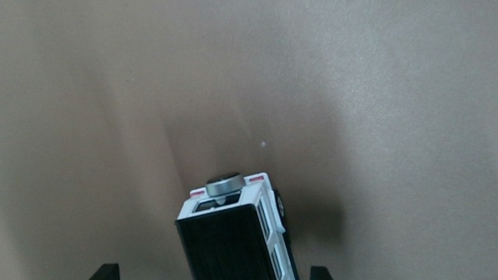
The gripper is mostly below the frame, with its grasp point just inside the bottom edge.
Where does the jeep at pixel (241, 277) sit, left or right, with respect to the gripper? right
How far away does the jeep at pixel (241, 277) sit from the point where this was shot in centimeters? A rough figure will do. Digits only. 15
